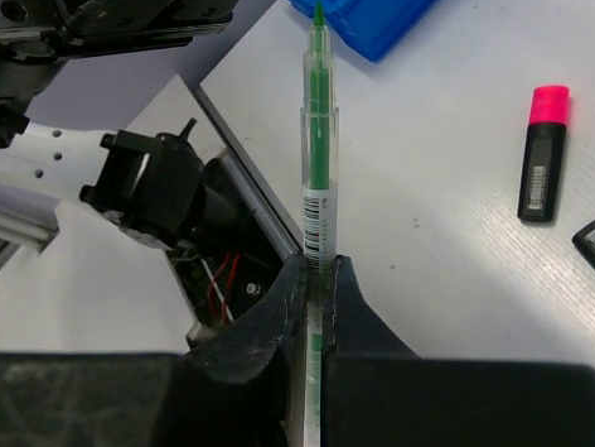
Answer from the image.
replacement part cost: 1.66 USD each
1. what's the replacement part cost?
1.66 USD each
2. Say which is more distant from the camera: the surface at (541, 166) or the green pen at (318, 177). Use a full sentence.
Between the surface at (541, 166) and the green pen at (318, 177), the object deeper in the scene is the surface at (541, 166).
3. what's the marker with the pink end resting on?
the white tabletop
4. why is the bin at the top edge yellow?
It's not yellow, it's blue.
5. I want to know how far the surface at (252, 23) is from the camera. Use a full sentence.
The surface at (252, 23) sits 68.2 cm from the camera.
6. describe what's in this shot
A dark gripper holds a clear and green pen upright over a white table with a pink and black marker and a blue plastic object, with robot hardware on the left.
